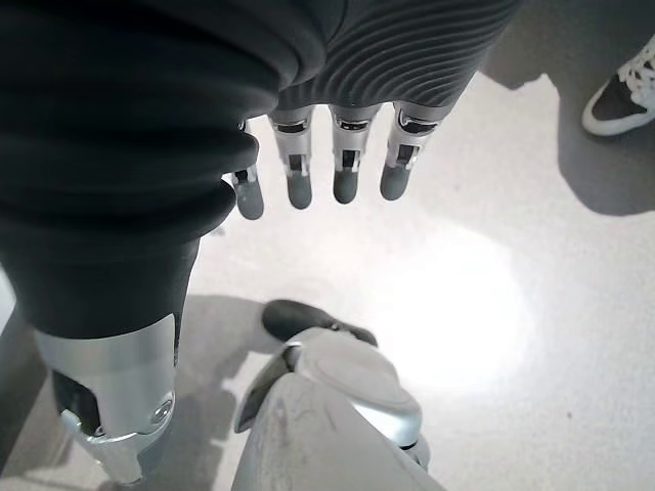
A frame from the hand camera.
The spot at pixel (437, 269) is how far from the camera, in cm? Looks like 51.0 centimeters.
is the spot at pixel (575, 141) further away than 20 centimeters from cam yes
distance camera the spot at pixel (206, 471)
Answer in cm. About 49.4 centimeters.
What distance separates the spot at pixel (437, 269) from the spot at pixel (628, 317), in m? About 0.306 meters.
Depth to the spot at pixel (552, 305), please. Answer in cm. About 49.8 centimeters.
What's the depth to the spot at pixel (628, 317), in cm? Roughly 49.3 centimeters from the viewpoint.
